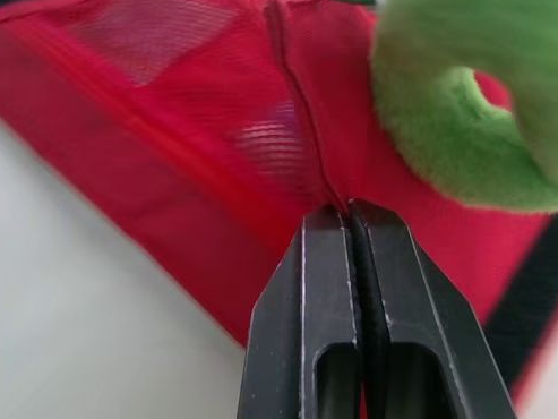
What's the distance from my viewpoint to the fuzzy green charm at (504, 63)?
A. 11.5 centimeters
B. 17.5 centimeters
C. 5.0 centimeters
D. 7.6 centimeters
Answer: D.
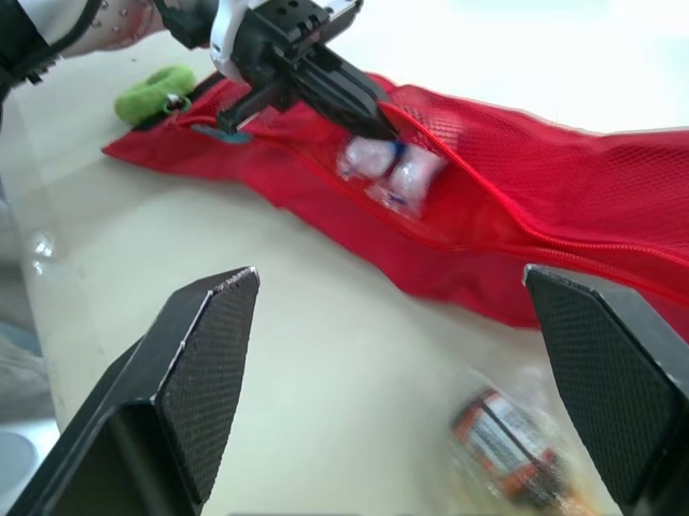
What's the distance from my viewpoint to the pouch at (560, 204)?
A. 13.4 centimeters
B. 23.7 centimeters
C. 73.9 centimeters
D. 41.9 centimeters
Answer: B.
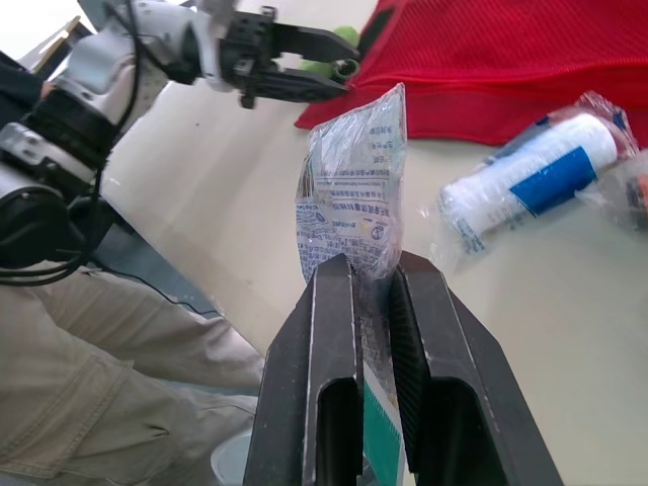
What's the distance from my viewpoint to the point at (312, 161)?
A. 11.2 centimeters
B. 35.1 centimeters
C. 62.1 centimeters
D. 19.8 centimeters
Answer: A.
